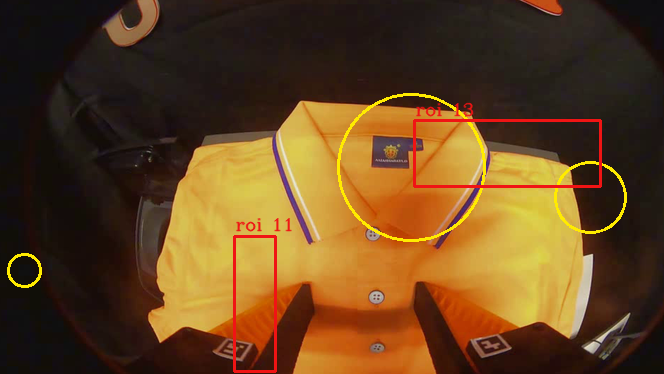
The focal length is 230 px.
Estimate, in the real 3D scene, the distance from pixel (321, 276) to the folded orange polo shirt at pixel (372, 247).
Around 4.7cm
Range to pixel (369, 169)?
Around 20.6cm
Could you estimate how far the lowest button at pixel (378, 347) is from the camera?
Around 12.8cm
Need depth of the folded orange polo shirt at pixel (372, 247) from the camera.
Around 16.8cm
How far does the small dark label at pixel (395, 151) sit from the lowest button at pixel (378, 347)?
Around 19.4cm
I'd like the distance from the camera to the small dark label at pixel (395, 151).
Around 21.1cm
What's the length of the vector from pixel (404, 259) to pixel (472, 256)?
Around 5.5cm
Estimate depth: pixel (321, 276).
Around 16.4cm
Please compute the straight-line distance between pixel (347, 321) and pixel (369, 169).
Around 14.8cm
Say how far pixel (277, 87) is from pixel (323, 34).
Around 22.4cm
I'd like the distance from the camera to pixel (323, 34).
Around 39.2cm
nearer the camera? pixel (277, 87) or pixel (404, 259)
Pixel (404, 259)
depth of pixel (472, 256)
Around 14.5cm
